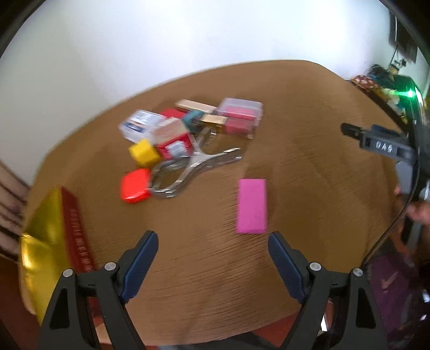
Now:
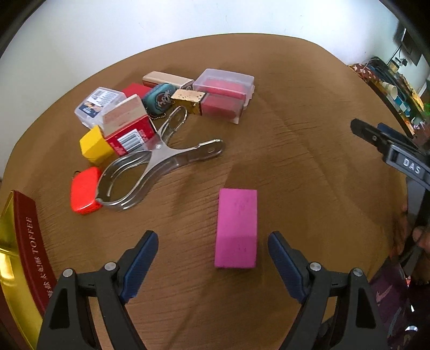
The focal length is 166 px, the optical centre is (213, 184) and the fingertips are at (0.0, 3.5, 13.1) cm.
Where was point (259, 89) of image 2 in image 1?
[267, 110]
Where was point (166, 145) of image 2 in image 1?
[201, 152]
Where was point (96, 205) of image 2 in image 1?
[144, 196]
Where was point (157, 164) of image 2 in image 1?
[194, 165]
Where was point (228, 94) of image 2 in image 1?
[242, 117]
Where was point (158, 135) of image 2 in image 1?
[195, 146]
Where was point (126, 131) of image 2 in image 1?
[172, 142]
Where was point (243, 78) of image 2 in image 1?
[254, 104]
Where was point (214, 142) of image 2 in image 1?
[235, 150]
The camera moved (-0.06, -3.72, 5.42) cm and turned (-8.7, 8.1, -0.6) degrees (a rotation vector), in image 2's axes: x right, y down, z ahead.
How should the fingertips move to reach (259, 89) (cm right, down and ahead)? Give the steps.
In image 1: (267, 110)
Lens distortion: too large to triangulate
Estimated depth ~ 20.2 cm
Right of the camera ~ 6.6 cm
Down from the camera ~ -13.5 cm
Offset = (right, down, depth) - fingertips = (6.6, -13.5, 20.2) - (0.0, 3.5, 13.1) = (6.6, -17.0, 7.1) cm
Between the fingers? no
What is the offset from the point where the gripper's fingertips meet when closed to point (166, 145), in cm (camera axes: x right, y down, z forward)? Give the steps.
In image 1: (201, 152)
Lens distortion: too large to triangulate
Estimated depth ~ 16.4 cm
Right of the camera ~ -4.9 cm
Down from the camera ~ -4.0 cm
Offset = (right, down, depth) - fingertips = (-4.9, -4.0, 16.4) - (0.0, 3.5, 13.1) = (-4.9, -7.5, 3.3) cm
Between the fingers? no
